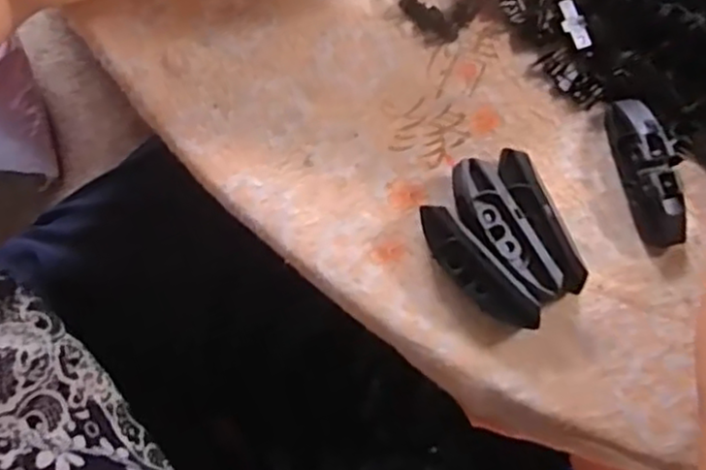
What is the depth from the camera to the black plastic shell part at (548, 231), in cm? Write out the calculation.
Opposite edges: (505, 149), (579, 293)
Real size across the view ~ 7.6 cm
Apparent size = sqrt((579 - 505)**2 + (293 - 149)**2) = 162 px
Focal length ~ 680 px
Distance = focal length * real size / apparent size = 680 * 7.6 / 162 = 31.9 cm
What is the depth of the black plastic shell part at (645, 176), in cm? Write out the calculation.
Opposite edges: (626, 99), (676, 247)
Real size across the view ~ 7.5 cm
Apparent size = sqrt((676 - 626)**2 + (247 - 99)**2) = 156 px
Distance = focal length * real size / apparent size = 680 * 7.5 / 156 = 32.7 cm
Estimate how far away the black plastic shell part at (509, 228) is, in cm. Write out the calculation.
Opposite edges: (472, 158), (545, 306)
Real size across the view ~ 7.7 cm
Apparent size = sqrt((545 - 472)**2 + (306 - 158)**2) = 165 px
Distance = focal length * real size / apparent size = 680 * 7.7 / 165 = 31.7 cm
